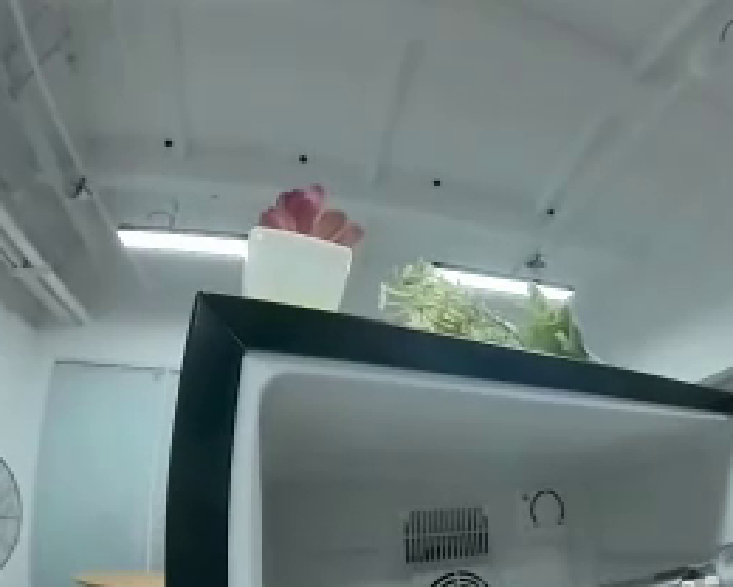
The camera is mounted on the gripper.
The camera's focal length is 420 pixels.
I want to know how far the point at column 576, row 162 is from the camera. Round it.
About 135 inches
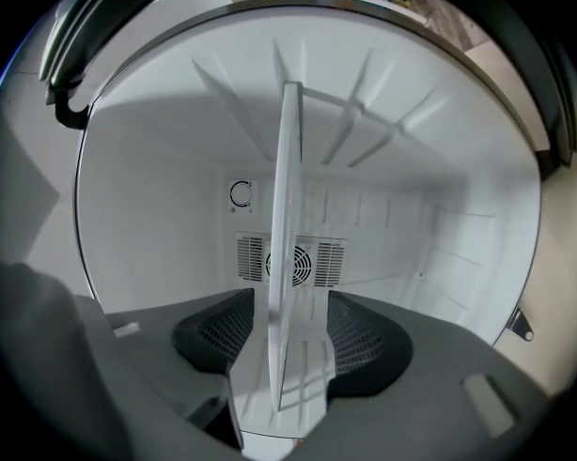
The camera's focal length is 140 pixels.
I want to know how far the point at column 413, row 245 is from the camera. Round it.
About 9 inches
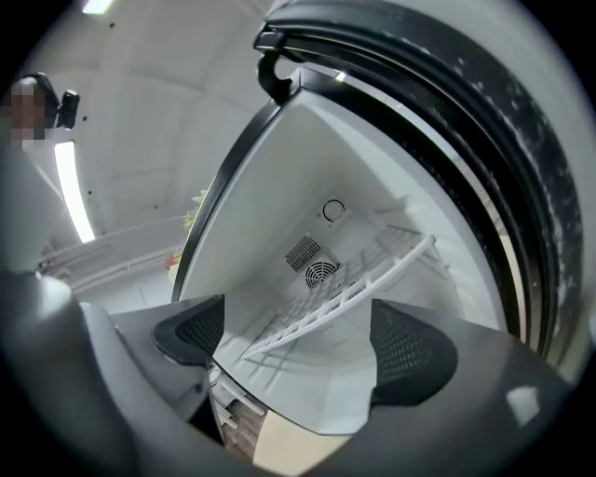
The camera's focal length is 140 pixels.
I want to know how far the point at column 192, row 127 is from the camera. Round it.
About 69 inches
